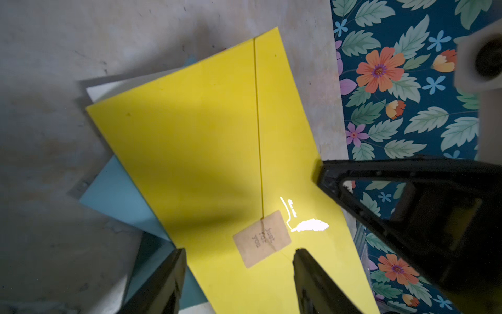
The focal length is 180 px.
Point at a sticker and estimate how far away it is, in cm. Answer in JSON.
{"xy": [263, 238], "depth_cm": 11.8}
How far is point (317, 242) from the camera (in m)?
0.132
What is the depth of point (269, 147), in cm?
11.2
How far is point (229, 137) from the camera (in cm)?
10.3
